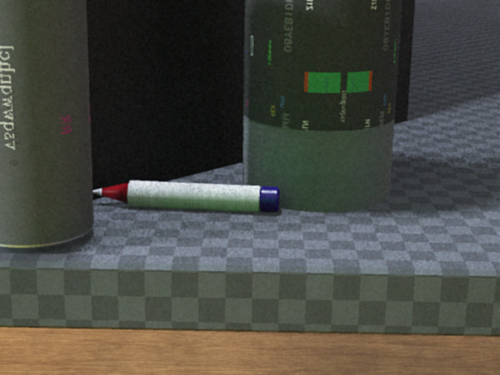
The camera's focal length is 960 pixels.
distance from camera to the marker at pixel (194, 196)? Use metres. Digits only. Answer: 0.452
How far does the surface at (94, 59) lie from the point of view of this shot? Use metres. Digits only. Answer: 0.452
Does the camera see the surface at (274, 201) at a greater distance than the surface at (79, 59)? Write 1 for yes and 0 for no. Answer: 1
Tell me how far into the scene the surface at (194, 122) sits, measured from the camera. Use metres. Digits only. Answer: 0.507
Tell which is farther away: the surface at (44, 29) or the surface at (216, 179). Answer: surface at (216, 179)
